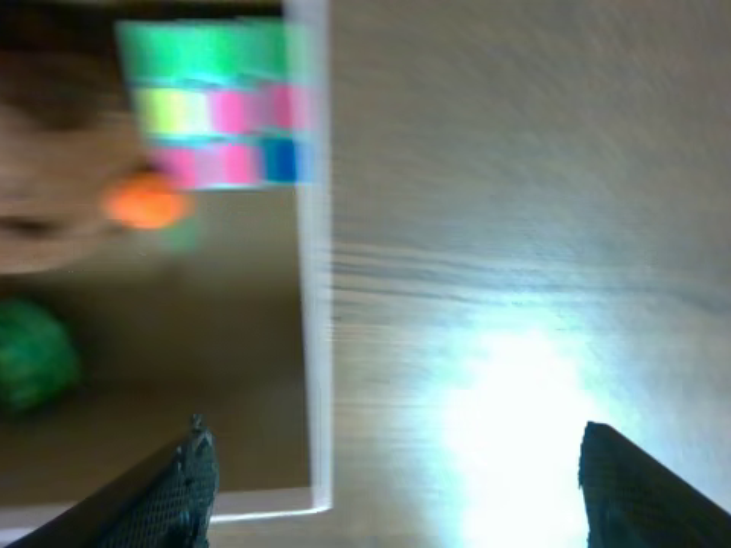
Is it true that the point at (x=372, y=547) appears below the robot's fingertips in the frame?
yes

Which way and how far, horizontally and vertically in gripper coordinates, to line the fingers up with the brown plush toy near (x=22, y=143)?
12.2 cm to the left, then 4.2 cm up

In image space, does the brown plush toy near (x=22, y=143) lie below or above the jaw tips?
above

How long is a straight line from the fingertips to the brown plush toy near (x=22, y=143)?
15.9 cm

